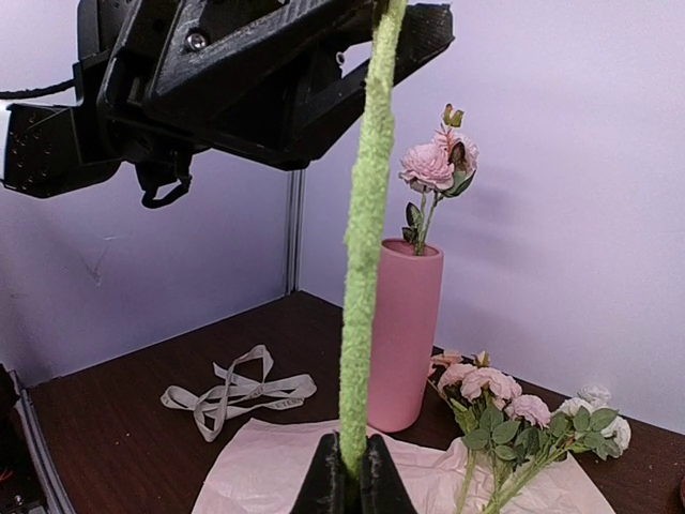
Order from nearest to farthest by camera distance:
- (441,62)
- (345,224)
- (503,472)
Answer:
(503,472), (441,62), (345,224)

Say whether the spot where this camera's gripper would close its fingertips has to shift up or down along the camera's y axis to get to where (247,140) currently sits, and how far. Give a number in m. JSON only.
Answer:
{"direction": "up", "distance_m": 0.096}

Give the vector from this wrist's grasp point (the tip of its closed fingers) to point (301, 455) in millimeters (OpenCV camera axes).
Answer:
(-57, 189, 300)

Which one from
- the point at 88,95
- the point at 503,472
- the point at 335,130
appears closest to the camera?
the point at 335,130

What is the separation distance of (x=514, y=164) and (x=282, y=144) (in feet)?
1.93

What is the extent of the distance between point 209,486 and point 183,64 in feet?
1.38

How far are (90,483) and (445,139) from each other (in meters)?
0.65

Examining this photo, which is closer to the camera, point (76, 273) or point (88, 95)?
point (88, 95)

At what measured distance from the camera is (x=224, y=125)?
0.12 metres

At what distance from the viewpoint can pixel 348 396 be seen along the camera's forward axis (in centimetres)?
8.0

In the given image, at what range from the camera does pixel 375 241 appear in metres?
0.08

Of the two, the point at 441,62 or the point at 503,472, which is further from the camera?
the point at 441,62

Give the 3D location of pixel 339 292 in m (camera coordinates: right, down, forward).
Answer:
(-0.019, 0.095, 0.908)

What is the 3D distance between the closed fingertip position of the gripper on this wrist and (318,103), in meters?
0.11

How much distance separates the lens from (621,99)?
0.46 meters

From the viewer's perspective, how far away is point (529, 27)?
0.53 m

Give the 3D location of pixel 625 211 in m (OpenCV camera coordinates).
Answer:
(0.477, -0.074, 0.494)

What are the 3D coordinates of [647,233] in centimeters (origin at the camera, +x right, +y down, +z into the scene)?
(51.3, -3.5, 47.4)

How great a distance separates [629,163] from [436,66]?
1.366 feet

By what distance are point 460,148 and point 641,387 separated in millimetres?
564

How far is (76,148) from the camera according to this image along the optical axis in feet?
0.52

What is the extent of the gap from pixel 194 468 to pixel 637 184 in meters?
0.80

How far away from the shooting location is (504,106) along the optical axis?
1.946 feet

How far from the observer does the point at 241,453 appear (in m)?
0.39

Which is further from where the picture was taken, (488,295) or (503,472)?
(488,295)

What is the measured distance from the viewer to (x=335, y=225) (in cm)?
88.4

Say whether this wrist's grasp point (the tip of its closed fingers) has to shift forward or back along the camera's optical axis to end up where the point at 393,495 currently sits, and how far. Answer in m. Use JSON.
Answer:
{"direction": "back", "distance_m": 0.031}
